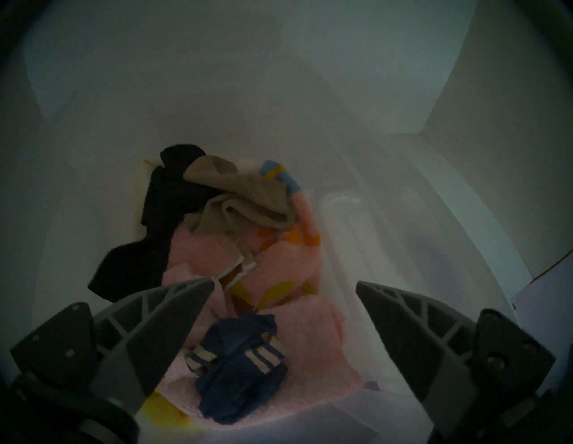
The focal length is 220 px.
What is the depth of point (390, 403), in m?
0.223
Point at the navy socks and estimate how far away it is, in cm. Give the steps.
Position in the image: (241, 366)
Endpoints: (224, 319), (250, 412)
Apparent size = √((250 − 224)² + (412 − 319)²) = 97 px
Physical size ≈ 7.7 cm
Distance from the camera = focal length × physical size / apparent size = 220 × 7.7 / 97 = 17.5 cm
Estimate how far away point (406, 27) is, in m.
0.377
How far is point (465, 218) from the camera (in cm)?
44.2
